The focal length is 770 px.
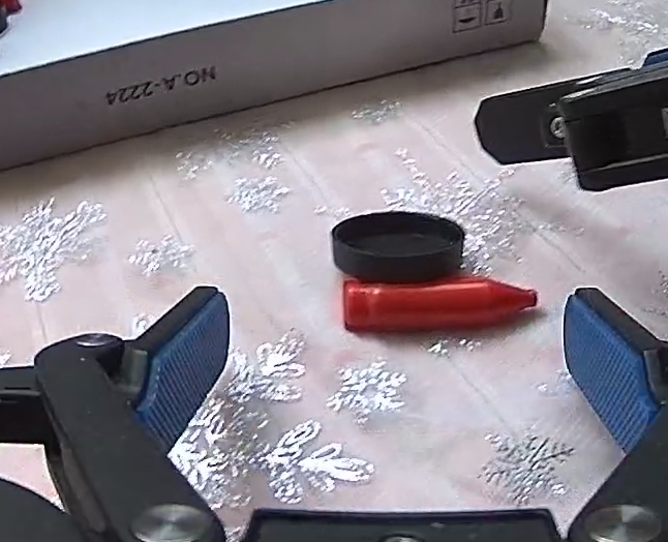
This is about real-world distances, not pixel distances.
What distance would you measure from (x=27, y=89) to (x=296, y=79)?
0.094m

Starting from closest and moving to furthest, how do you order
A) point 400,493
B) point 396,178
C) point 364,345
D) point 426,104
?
1. point 400,493
2. point 364,345
3. point 396,178
4. point 426,104

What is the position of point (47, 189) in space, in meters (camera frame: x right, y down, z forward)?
(-0.093, -0.023, 0.238)

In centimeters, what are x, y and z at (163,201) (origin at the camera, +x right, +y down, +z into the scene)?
(-5.2, -2.0, 23.0)

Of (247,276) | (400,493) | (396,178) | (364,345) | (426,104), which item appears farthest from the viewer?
(426,104)

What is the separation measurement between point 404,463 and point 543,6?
20.5cm

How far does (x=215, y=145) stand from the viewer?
250mm

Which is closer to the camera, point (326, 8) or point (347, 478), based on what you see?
point (347, 478)

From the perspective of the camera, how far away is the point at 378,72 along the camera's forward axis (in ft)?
0.912

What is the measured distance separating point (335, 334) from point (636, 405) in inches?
3.66

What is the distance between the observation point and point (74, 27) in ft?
1.093

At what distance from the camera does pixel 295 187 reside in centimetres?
23.2

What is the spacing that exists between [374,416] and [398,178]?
88 mm

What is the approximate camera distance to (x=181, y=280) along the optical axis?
0.675ft

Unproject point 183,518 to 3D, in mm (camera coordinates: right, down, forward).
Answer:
(-14, 23, 68)

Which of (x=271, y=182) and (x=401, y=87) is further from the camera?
(x=401, y=87)

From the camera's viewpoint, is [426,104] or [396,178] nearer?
[396,178]

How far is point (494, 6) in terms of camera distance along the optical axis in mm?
278

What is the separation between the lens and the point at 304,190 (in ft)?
0.757

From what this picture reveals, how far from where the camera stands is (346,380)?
178 millimetres

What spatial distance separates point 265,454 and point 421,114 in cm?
14.1

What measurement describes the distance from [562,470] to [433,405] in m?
0.032

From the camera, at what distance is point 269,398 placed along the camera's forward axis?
17.5 cm
